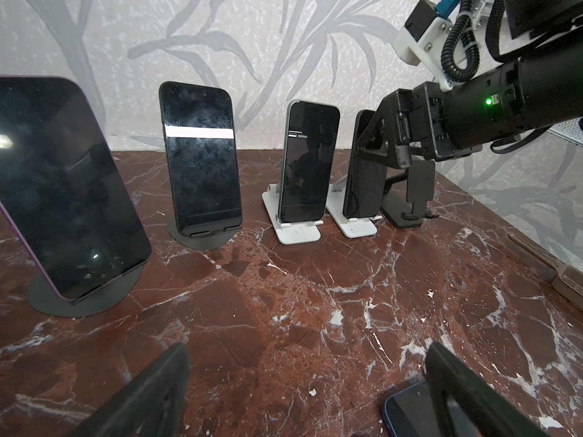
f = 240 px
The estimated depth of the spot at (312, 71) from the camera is 52.5 centimeters.
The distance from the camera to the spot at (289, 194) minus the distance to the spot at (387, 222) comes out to -12.1 centimeters.
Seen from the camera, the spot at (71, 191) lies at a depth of 19.6 centimeters.
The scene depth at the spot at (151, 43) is 38.4 centimeters.
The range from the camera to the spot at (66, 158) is 19.2 centimeters.
